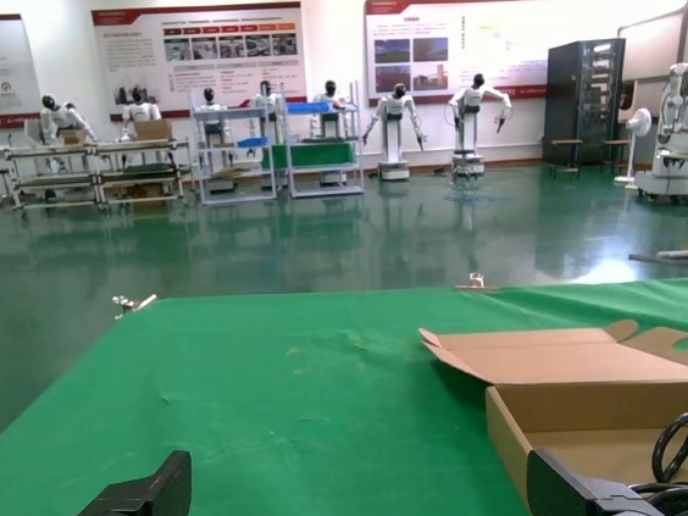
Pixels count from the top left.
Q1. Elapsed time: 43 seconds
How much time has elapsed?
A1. The elapsed time is 43 seconds.

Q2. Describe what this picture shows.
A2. A green-covered table with an open cardboard box stands in a large room with a shiny green floor, where white robots, shelves and wall posters line the far side.

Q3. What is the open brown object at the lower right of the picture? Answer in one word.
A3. Box

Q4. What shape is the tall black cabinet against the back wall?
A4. It is a tall rectangular block.

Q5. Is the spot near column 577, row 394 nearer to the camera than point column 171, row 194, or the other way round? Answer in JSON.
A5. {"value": "spot near column 577, row 394"}

